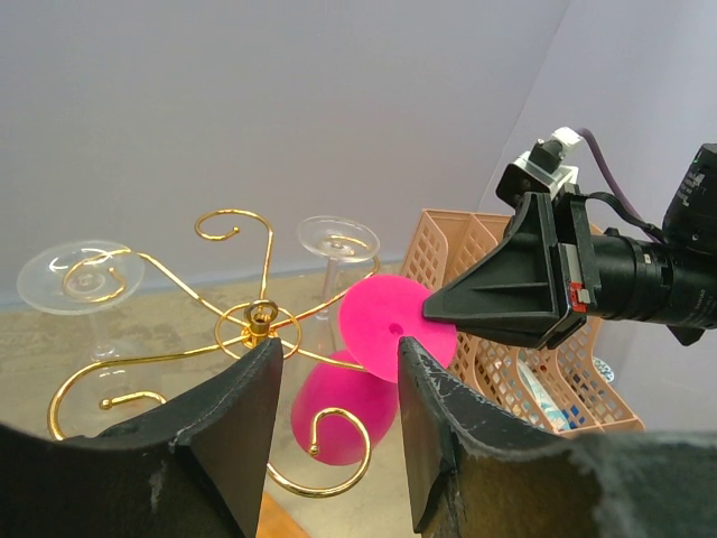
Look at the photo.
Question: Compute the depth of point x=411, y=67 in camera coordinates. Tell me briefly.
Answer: About 29.0 inches.

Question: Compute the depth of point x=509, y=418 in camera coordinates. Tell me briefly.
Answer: About 3.2 inches.

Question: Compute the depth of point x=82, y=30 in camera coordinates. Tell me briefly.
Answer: About 19.9 inches.

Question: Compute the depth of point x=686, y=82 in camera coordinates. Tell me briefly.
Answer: About 26.5 inches.

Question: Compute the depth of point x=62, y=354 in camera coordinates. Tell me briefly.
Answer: About 23.5 inches.

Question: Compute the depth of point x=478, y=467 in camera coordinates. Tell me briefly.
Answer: About 2.0 inches.

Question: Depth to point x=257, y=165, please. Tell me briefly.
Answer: The camera is 28.2 inches from point x=257, y=165.

